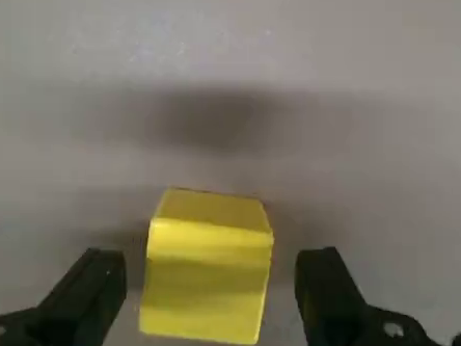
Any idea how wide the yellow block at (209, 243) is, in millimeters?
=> 49 millimeters
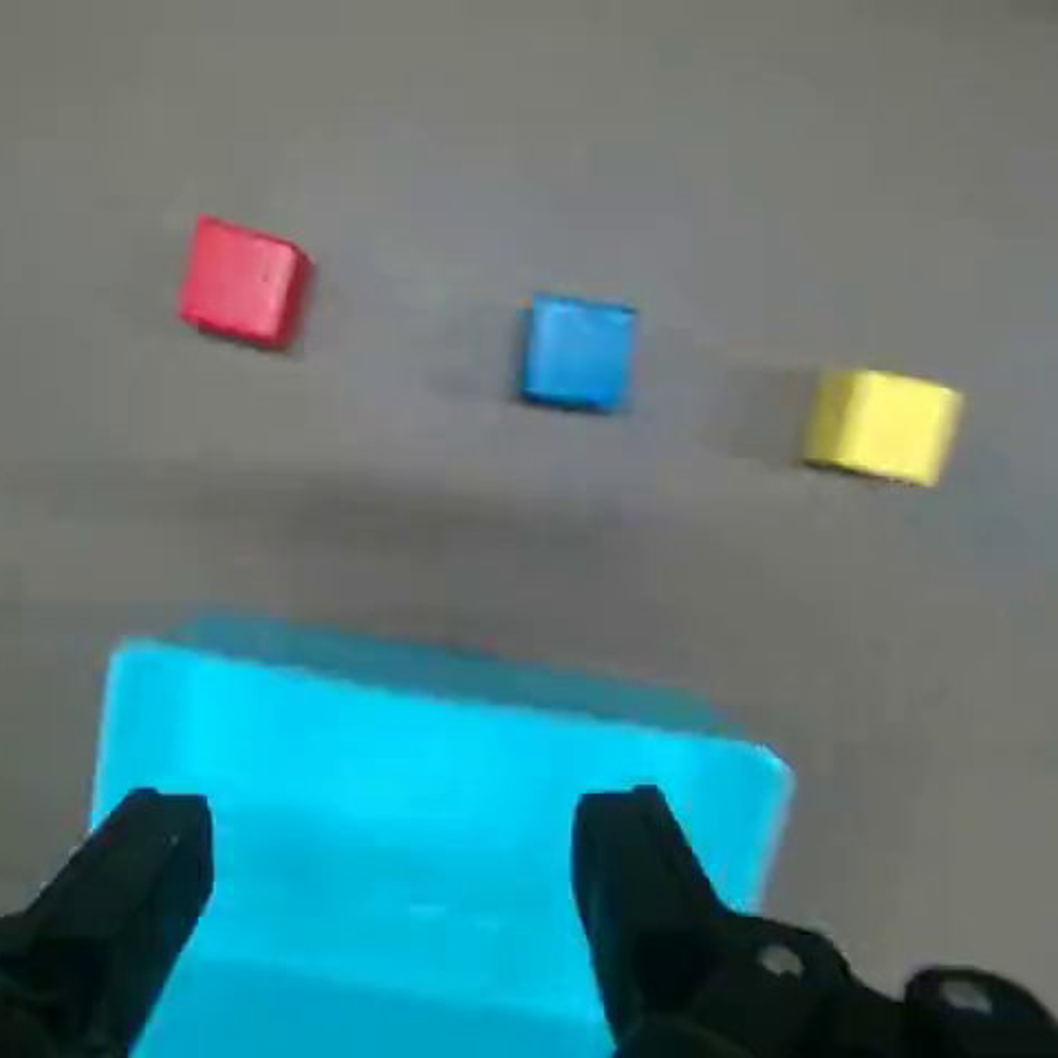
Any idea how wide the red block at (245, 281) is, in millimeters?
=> 61 millimeters
